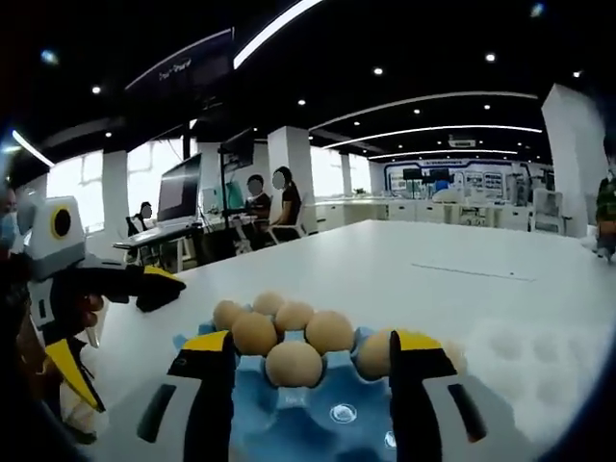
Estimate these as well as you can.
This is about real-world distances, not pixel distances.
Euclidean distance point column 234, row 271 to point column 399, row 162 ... 6.589 m.
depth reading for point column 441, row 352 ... 0.073 m.
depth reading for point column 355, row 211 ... 3.362 m.
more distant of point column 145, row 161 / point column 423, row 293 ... Point column 145, row 161.
